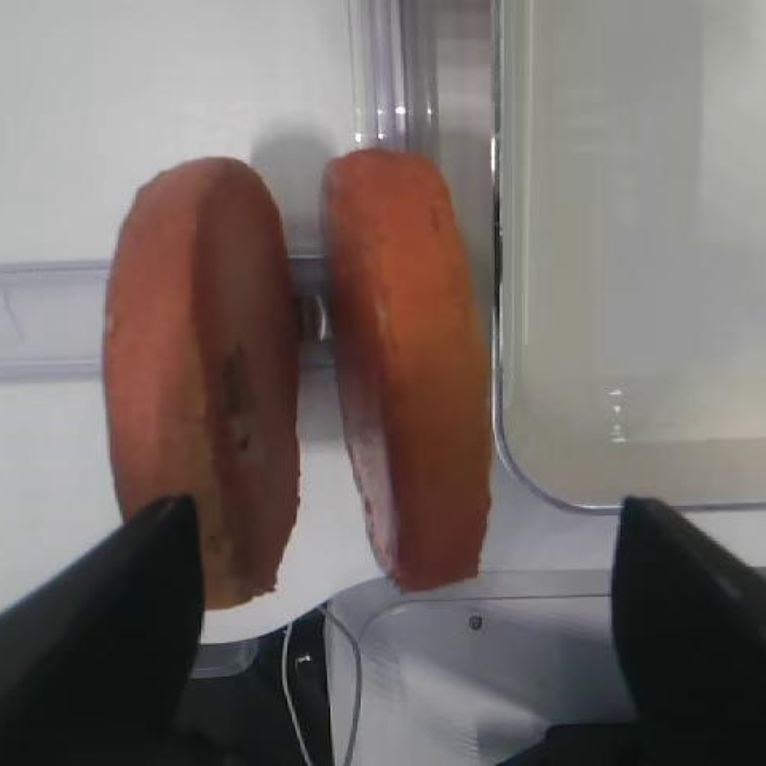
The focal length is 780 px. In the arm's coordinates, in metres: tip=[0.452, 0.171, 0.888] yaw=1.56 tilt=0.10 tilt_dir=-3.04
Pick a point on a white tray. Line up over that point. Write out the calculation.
White tray: pixel (508, 319)
Going straight down, the gripper lands at: (408, 490)
Error right in the picture ≈ 0.028 m
Error up in the picture ≈ 0.008 m
Picture right, in the arm's axes = (cos(yaw), sin(yaw)) = (cos(1.56), sin(1.56)) = (0.011, 1.000)
Picture up, in the arm's axes = (-sin(yaw), cos(yaw)) = (-1.000, 0.011)
Move = error right · picture right + error up · picture up = 0.028 · (0.011, 1.000) + 0.008 · (-1.000, 0.011) = (-0.008, 0.028) m
Target = tip + move = (0.452, 0.171) + (-0.008, 0.028) = (0.444, 0.199) m
Length of the move = √((-0.008)² + 0.028²) = 0.029 m
Lined up already (within 0.02 m)? 0.029 ≥ 0.02, so no
